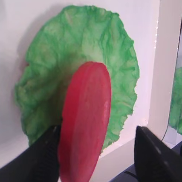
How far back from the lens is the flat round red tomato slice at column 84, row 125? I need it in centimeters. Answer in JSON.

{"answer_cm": 11.7}

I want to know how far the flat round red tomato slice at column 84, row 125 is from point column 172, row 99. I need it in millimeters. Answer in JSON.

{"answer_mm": 199}

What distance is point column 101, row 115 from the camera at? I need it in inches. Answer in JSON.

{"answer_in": 5.5}

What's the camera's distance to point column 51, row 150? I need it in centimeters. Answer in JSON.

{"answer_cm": 9.7}

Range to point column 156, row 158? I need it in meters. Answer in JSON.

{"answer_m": 0.085}

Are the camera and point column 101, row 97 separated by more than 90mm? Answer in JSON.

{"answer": true}

